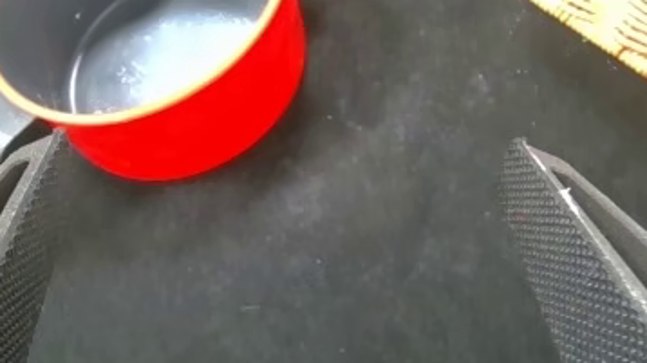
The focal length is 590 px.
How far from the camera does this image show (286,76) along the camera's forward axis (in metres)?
0.27

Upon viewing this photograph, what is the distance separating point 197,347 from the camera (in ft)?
0.80

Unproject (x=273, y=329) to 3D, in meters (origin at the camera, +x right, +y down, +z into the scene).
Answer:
(-0.021, 0.062, 0.243)

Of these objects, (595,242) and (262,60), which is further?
(262,60)

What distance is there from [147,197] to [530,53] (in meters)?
0.19

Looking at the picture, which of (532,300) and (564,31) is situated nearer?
(532,300)

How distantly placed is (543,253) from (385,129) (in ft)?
0.54

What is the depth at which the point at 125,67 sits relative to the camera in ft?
1.02

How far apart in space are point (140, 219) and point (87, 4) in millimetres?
137

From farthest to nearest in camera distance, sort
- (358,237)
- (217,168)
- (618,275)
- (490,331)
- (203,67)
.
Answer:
1. (203,67)
2. (217,168)
3. (358,237)
4. (490,331)
5. (618,275)

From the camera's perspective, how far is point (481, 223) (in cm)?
25.3

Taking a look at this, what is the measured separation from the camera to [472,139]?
0.883ft

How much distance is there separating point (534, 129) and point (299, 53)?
0.11 metres

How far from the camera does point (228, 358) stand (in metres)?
0.24

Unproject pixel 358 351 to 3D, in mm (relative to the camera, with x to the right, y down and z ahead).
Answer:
(13, 67, 236)

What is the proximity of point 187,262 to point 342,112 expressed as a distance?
3.98 inches

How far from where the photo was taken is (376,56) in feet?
0.96

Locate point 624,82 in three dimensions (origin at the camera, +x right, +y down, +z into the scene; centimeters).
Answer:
(12.8, -4.3, 27.2)

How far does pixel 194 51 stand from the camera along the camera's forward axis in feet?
1.02

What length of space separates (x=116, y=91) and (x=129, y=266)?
3.98 inches

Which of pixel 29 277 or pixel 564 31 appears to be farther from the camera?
pixel 564 31

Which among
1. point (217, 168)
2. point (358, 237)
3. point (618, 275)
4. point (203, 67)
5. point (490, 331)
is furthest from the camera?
point (203, 67)

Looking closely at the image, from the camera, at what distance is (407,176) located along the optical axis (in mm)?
266
